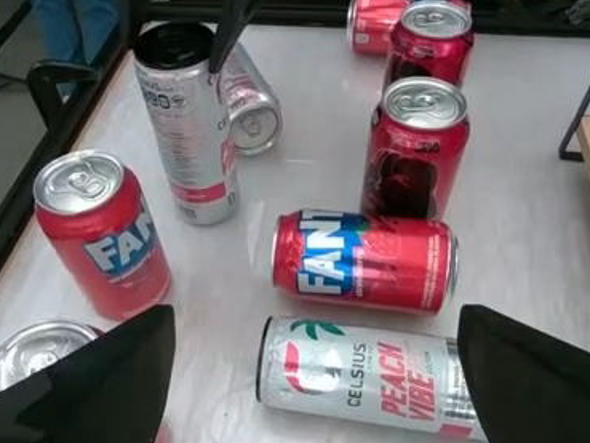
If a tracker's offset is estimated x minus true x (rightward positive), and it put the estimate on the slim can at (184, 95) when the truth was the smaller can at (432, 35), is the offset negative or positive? Negative
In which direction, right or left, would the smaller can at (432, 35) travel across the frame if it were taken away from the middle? Right
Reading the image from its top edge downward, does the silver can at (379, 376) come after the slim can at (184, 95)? Yes
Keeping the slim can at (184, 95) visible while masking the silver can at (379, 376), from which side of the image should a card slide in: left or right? Right
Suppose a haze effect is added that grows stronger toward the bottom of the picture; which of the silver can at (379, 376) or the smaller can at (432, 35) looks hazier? The silver can
